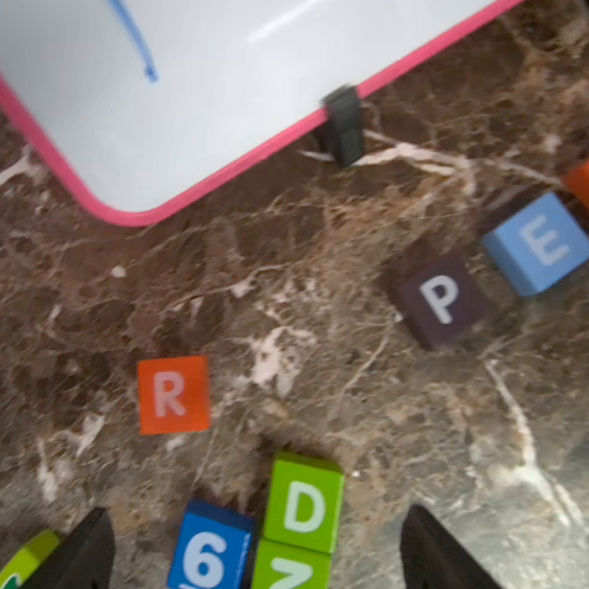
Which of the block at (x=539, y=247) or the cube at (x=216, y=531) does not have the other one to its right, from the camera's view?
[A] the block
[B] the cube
[A] the block
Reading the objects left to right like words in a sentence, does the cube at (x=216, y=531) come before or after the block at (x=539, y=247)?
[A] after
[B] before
[B] before
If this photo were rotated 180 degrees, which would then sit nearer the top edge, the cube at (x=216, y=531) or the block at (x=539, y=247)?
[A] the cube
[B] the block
[A] the cube
